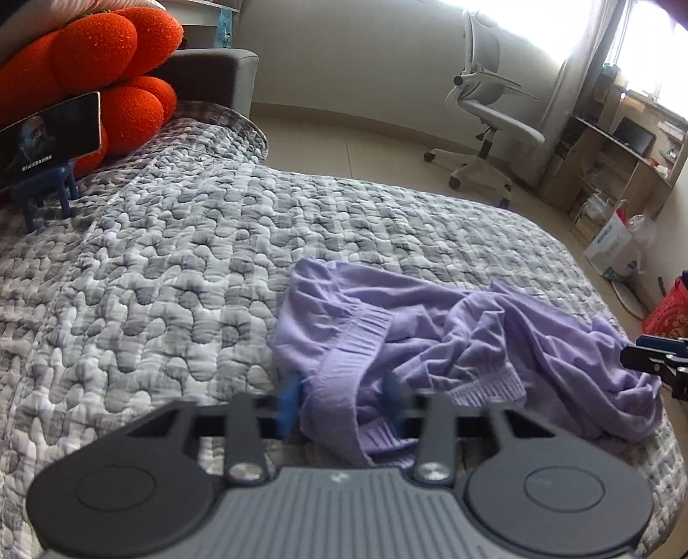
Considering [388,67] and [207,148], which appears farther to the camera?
[388,67]

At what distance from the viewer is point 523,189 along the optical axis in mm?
1894

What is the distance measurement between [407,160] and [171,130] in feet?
4.881

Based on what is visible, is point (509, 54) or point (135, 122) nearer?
point (135, 122)

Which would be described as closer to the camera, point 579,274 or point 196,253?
point 196,253

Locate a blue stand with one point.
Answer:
(49, 182)

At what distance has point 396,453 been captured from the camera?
0.140 m

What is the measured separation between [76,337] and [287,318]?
5.63 inches

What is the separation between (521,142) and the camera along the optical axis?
1829 millimetres

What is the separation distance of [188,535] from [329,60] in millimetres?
2149

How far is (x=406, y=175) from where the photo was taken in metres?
1.488

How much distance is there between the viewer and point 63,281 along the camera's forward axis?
0.184 metres

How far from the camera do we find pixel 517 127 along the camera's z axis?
1.210m

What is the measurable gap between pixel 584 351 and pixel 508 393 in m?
0.092

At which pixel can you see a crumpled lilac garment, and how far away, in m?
[452, 327], 0.188 m

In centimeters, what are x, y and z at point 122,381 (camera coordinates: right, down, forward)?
(-11.8, 4.2, 14.4)

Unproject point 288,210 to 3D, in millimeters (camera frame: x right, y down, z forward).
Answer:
(-46, -88, 293)

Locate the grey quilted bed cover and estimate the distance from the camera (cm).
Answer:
(172, 275), 20.4 cm

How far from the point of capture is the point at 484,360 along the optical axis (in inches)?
6.55

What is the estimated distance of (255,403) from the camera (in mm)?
93
